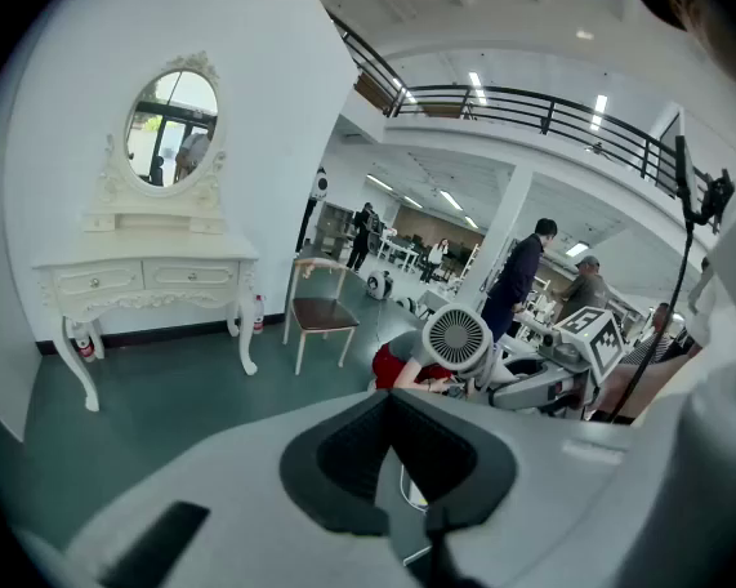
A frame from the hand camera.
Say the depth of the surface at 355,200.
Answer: 4.08 m.
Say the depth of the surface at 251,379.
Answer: 1.06 m.
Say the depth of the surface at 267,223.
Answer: 1.16 m.
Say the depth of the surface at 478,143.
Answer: 1.95 m.
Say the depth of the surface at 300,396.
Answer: 1.10 m.
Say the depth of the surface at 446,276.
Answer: 3.98 m.
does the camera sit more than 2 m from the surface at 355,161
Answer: Yes.
